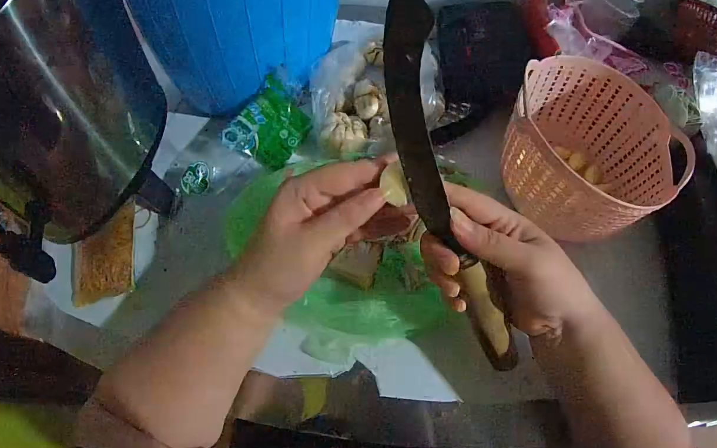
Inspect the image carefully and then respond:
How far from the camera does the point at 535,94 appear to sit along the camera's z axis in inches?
13.50

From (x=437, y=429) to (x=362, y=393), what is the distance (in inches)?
2.84

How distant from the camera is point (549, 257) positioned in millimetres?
208

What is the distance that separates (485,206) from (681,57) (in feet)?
1.305

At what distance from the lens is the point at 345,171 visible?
234 millimetres

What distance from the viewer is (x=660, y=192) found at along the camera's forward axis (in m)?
0.265

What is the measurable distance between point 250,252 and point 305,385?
0.143 metres

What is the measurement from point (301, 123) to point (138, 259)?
9.41 inches

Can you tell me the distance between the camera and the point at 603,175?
0.364m

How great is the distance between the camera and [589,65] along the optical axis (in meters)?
0.297

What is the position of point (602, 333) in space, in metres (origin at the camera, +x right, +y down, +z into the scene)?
(0.171, 0.078, 0.205)

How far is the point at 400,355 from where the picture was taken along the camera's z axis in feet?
1.001

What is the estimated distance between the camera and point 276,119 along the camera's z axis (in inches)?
14.81

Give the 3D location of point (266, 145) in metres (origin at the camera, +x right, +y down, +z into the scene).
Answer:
(-0.102, -0.085, 0.380)

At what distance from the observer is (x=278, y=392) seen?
0.303m

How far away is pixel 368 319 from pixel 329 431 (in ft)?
0.355

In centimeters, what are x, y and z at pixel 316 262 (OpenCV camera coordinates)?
(-2.7, 2.4, 23.0)
